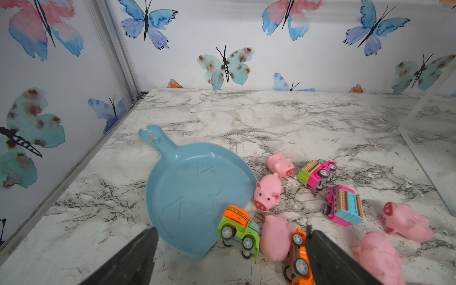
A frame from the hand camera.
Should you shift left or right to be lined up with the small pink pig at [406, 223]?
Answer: right
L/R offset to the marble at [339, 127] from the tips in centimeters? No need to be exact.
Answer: right by 24
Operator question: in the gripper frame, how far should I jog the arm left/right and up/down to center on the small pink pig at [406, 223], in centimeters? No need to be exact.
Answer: right by 20, down by 7
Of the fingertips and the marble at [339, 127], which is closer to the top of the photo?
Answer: the marble at [339, 127]
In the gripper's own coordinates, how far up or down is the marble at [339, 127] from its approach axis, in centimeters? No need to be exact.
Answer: down by 4
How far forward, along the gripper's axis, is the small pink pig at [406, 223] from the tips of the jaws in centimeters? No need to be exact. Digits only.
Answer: 6
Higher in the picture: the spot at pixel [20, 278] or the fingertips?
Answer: the fingertips
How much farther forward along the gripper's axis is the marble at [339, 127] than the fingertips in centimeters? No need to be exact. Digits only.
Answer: 26
